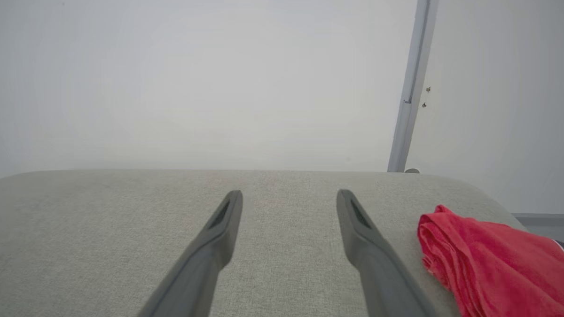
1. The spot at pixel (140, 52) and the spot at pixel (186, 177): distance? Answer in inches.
13.7 in
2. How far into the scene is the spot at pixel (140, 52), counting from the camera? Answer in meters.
0.543 m
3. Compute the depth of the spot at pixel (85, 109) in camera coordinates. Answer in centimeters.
62.2 cm
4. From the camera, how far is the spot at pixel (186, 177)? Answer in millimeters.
440 mm
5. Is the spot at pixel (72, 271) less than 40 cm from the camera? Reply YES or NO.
YES
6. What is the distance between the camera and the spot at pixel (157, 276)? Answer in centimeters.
24.8 cm
